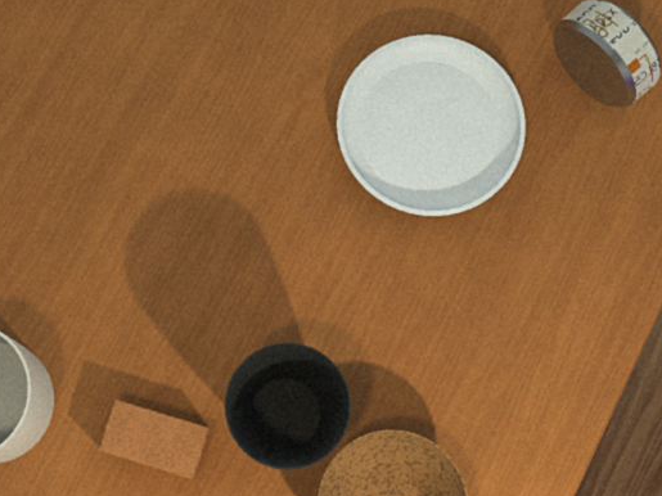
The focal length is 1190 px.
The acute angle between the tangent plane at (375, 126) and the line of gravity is 90 degrees.
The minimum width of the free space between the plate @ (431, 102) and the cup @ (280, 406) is 14.4 cm.
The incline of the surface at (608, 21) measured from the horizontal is 19 degrees.
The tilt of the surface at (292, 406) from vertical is 90 degrees.
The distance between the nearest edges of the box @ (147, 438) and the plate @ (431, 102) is 21.9 cm.
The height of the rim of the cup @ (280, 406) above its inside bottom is 9.0 cm.
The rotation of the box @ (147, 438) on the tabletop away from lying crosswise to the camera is 16 degrees.
